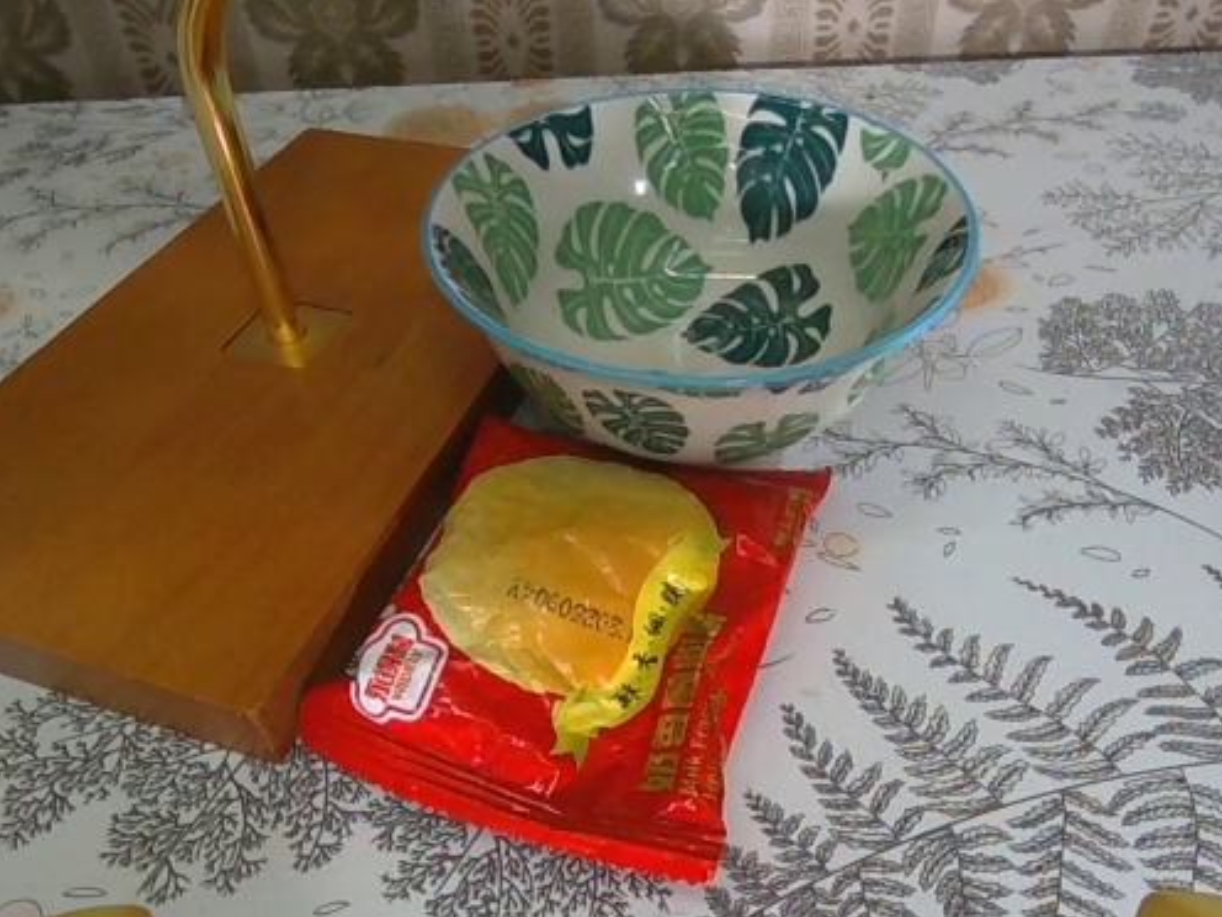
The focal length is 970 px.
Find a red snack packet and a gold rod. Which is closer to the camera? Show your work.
Red snack packet: at (567, 639), depth: about 18.4 cm
Gold rod: at (235, 166), depth: about 21.4 cm
Comparison: 18.4 < 21.4
Answer: red snack packet
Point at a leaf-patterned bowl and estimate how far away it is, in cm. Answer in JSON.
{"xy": [703, 240], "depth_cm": 26.5}
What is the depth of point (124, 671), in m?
0.18
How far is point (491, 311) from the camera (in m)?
0.22
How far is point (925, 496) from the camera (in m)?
0.23
